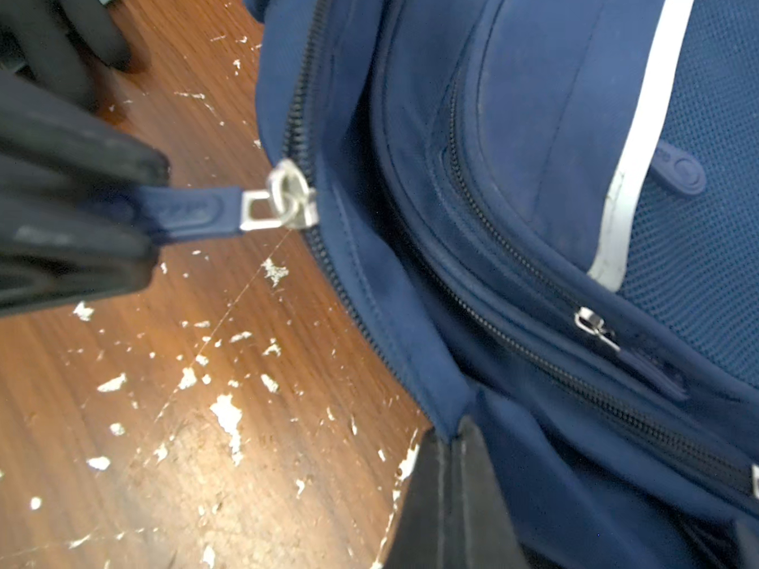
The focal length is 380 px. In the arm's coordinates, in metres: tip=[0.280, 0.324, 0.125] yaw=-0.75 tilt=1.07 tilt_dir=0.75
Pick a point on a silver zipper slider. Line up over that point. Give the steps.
Silver zipper slider: pixel (588, 322)
Where the gripper would land: (389, 475)
Offset right in the picture ≈ 0.052 m
Offset up in the picture ≈ 0.034 m
Picture right, in the arm's axes = (cos(yaw), sin(yaw)) = (cos(-0.75), sin(-0.75)) = (0.732, -0.682)
Picture up, in the arm's axes = (-sin(yaw), cos(yaw)) = (0.682, 0.732)
Move = offset right × picture right + offset up × picture up = 0.052 × (0.732, -0.682) + 0.034 × (0.682, 0.732) = (0.061, -0.011) m
Target = tip + move = (0.280, 0.324) + (0.061, -0.011) = (0.341, 0.313) m
Distance to move = √(0.061² + (-0.011)²) = 0.062 m
Already lined up (within 0.02 m)? 0.062 ≥ 0.02, so no
